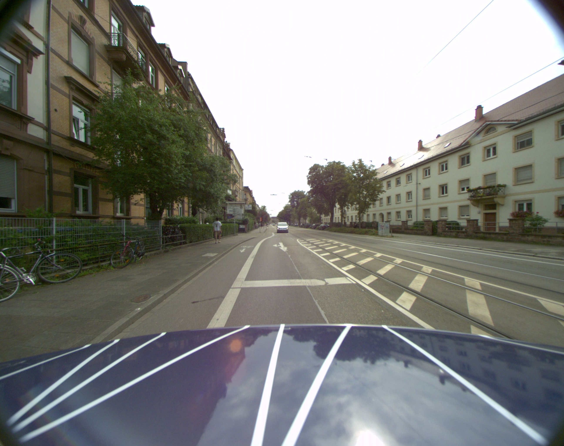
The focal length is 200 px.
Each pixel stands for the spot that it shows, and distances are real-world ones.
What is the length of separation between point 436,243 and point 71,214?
23.0m

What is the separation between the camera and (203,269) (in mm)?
6742

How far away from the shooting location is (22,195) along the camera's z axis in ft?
24.8

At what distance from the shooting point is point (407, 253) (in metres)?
10.9

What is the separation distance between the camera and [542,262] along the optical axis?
8672mm

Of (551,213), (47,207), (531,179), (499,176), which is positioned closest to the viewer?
(47,207)

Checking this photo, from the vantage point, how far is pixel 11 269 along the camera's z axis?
394cm

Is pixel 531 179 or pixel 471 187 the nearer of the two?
pixel 531 179

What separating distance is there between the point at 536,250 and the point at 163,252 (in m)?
19.7

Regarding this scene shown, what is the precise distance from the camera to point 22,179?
7.55 m

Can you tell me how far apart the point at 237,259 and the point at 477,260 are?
1065cm

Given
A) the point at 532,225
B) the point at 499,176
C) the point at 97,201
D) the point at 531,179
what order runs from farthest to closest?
the point at 499,176, the point at 531,179, the point at 532,225, the point at 97,201

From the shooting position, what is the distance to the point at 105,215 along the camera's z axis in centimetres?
1157

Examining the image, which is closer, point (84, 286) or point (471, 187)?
point (84, 286)

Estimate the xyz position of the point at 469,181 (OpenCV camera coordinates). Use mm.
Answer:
(21156, -5002, 22534)

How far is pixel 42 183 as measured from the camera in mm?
8256

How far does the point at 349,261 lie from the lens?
8.65m

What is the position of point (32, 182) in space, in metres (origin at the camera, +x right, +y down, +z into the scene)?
(-9.98, -1.68, 7.89)

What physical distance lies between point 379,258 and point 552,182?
1894 cm

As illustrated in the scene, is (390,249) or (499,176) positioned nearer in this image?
(390,249)

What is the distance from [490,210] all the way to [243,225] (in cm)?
2934

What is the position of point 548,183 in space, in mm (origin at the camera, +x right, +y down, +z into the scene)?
(21464, -3337, 16054)

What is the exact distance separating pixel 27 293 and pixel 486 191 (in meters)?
31.7
